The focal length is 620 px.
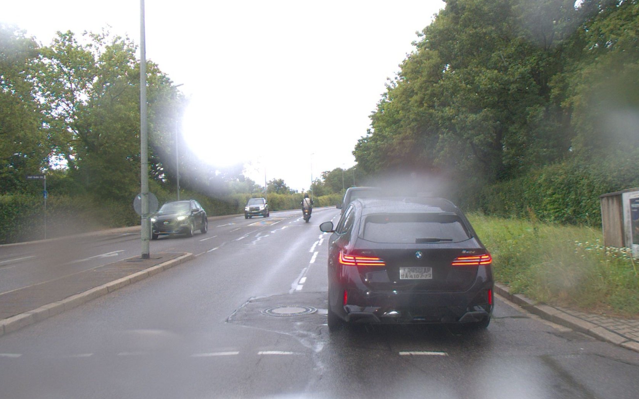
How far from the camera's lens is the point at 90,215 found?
3681cm

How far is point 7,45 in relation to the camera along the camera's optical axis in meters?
35.0

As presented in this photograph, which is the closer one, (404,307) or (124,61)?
(404,307)

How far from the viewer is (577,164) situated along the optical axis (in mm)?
20693

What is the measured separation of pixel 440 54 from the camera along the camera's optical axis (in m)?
30.5

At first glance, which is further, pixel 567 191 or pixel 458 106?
pixel 458 106

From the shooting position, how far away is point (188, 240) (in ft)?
78.3

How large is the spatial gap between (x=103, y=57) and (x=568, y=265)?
36671mm

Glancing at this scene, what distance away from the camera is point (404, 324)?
19.8 feet

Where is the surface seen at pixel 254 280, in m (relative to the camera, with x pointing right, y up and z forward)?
(-1.20, -1.44, 11.53)

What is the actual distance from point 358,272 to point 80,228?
33.2 meters

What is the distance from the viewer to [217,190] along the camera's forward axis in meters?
75.4

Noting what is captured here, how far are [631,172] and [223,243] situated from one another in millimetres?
12852

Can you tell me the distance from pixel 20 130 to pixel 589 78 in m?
27.5

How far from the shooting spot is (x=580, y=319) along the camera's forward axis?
721 centimetres

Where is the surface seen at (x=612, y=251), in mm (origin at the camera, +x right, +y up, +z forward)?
(4770, -801, 10017)

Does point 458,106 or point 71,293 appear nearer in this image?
point 71,293

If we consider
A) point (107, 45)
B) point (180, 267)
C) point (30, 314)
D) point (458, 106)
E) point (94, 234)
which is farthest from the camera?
point (107, 45)

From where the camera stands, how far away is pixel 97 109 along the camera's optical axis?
143 ft

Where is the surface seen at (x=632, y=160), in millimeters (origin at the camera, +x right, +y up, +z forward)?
(8506, 1016, 16670)

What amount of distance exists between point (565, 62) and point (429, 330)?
22.0 metres

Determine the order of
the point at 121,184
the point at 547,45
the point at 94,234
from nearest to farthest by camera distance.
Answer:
the point at 547,45 < the point at 94,234 < the point at 121,184

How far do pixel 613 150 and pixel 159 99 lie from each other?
32.5 meters
